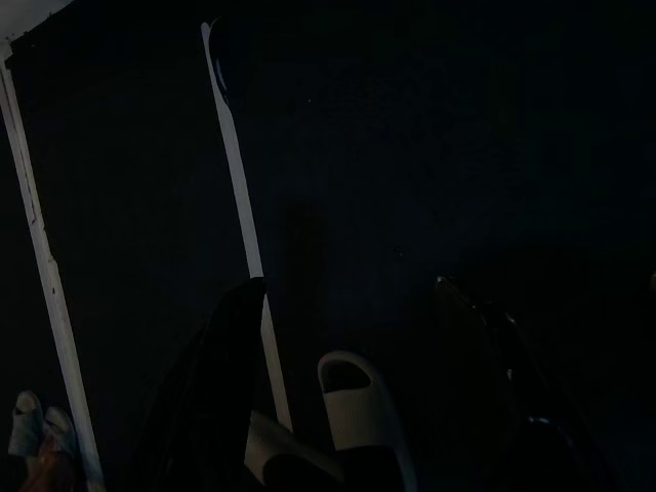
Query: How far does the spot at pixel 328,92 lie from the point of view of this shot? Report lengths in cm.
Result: Approx. 45.8 centimetres
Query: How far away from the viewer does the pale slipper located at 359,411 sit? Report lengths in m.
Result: Approx. 0.453 metres
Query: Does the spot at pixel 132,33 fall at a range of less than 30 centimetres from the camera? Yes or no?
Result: No
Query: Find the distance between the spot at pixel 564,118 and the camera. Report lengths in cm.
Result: Approx. 37.0 centimetres
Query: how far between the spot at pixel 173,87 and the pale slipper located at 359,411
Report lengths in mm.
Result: Approx. 467 millimetres
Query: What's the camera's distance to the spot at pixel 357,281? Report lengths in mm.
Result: Approx. 467 millimetres
